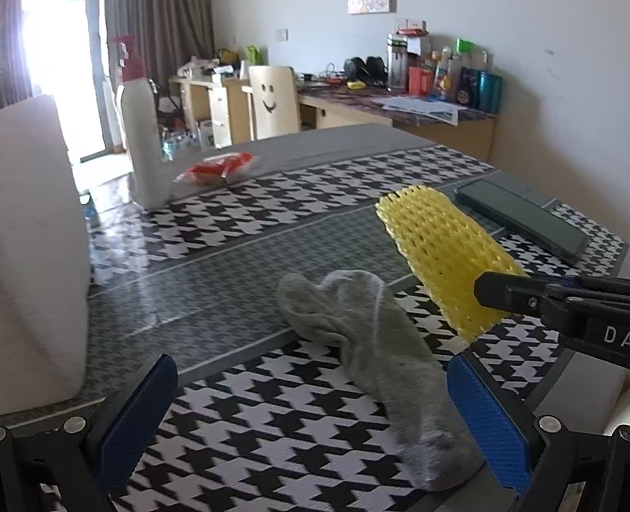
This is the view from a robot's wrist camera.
From the camera, how far is the crumpled grey sock located at <378, 357>? Answer in a sentence.
Answer: I'd say 16.8 cm.
Please compare the spot at pixel <336, 308> and the spot at pixel <491, 406> and say which is nearer to the camera. Answer in a sentence.
Answer: The spot at pixel <491, 406> is closest.
How much is the distance from the spot at pixel <146, 376> to the crumpled grey sock located at <378, 357>? Tell me briefly.
Answer: Somewhere around 12.1 cm.
For this image, determine the depth of the spot at pixel <136, 30>. Tell me briefly.
Answer: About 244.1 cm.
